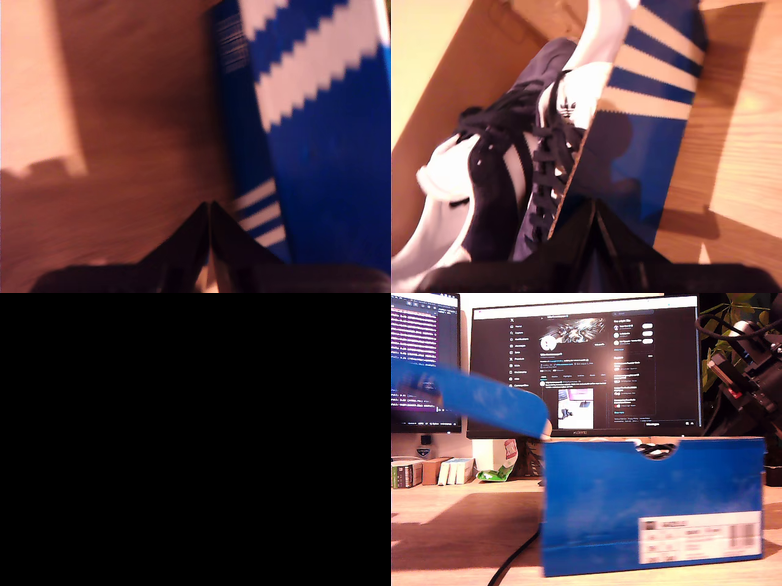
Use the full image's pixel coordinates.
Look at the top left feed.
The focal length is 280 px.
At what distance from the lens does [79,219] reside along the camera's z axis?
213 millimetres

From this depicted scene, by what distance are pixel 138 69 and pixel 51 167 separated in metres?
0.129

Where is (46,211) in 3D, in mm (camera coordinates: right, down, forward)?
(-110, 43, 197)

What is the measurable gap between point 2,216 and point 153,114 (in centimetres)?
15.3

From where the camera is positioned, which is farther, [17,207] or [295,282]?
[17,207]

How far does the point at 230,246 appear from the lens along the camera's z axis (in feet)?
0.291

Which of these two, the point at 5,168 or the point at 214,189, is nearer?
the point at 5,168

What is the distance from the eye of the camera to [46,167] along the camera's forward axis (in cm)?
20.5

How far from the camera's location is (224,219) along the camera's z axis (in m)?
0.110

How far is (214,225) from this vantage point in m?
0.106

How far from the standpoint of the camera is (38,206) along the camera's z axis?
194mm

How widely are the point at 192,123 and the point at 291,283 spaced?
0.848 feet

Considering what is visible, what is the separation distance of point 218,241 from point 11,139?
173mm

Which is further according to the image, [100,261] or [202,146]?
[202,146]

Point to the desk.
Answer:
(123, 153)

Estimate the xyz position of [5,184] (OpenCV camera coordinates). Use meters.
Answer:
(-0.130, 0.022, 0.184)

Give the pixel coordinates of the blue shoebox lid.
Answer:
[317,122]

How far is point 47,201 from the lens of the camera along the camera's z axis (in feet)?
0.655

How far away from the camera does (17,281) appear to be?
0.570 feet
